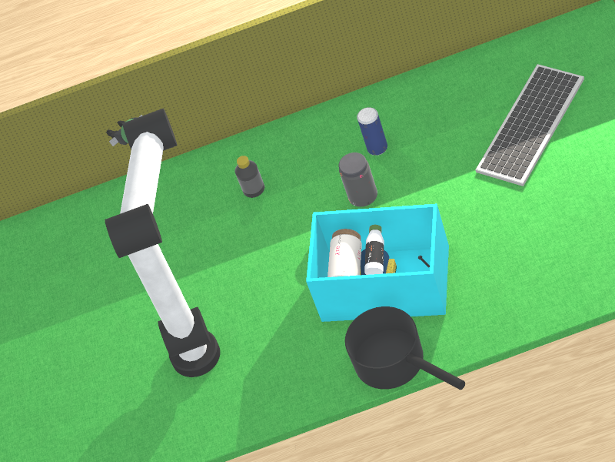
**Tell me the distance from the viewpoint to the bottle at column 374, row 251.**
About 4.78m

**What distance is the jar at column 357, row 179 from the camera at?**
About 4.96m

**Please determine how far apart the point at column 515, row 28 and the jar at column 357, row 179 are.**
About 0.65m

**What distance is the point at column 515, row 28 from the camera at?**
About 5.27m

